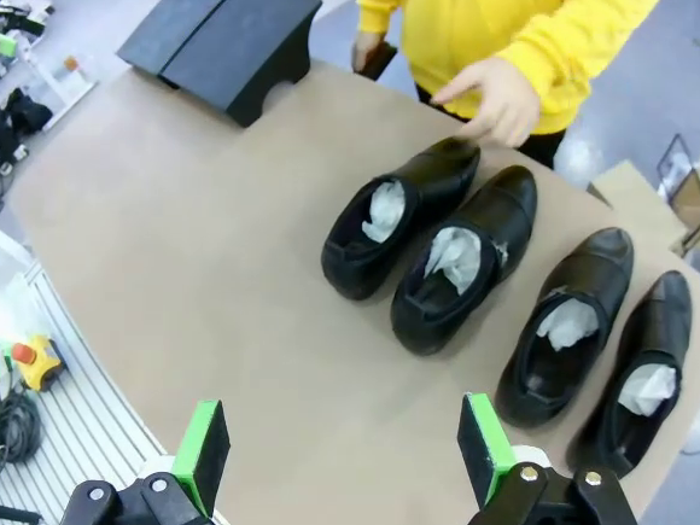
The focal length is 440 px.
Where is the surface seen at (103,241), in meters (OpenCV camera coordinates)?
(-0.392, -0.036, 0.622)

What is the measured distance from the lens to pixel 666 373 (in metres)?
0.325

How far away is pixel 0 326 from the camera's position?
65.1cm

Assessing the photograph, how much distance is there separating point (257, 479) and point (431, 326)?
252 mm

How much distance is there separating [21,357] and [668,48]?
2.956m

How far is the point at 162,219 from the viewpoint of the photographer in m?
0.618

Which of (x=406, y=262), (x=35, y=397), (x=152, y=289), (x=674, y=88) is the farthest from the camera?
(x=674, y=88)

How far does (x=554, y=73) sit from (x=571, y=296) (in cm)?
27.8

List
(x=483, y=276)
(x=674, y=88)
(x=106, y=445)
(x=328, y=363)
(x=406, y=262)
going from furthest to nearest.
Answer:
1. (x=674, y=88)
2. (x=106, y=445)
3. (x=406, y=262)
4. (x=328, y=363)
5. (x=483, y=276)

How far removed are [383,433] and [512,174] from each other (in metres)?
0.343

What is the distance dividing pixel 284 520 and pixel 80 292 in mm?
452

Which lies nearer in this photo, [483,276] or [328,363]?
[483,276]

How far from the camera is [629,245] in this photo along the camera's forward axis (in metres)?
0.452

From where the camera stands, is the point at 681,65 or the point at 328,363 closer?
the point at 328,363

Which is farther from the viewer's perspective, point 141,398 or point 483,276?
point 141,398

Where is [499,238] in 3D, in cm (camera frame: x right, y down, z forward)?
(15.2, -2.5, 42.9)

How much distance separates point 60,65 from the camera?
276.1cm

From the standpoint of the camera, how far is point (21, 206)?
71.3 centimetres

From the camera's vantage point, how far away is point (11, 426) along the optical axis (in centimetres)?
61.5

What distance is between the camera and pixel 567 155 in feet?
5.062

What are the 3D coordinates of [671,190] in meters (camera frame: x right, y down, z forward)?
(1.249, -0.294, 1.362)

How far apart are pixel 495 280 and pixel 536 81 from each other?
24.1 cm

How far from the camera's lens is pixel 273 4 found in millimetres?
650
